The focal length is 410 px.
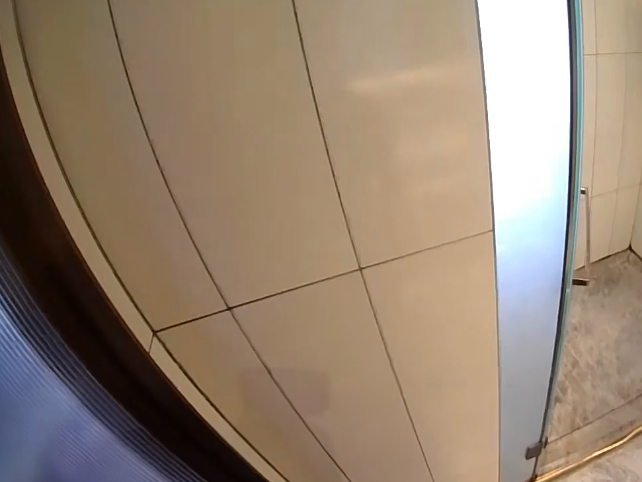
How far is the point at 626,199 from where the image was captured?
1.833 metres

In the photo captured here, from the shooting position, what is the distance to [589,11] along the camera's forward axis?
4.373 feet

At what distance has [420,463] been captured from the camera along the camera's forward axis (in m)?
0.889

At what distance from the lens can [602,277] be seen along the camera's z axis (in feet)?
6.181

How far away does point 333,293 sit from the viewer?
0.583 metres

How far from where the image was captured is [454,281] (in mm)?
593

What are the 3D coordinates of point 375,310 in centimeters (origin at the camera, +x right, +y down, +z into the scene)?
(8.1, 10.6, 60.8)

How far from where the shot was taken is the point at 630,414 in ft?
3.990

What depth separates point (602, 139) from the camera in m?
1.643

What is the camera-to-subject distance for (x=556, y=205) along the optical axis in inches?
23.36
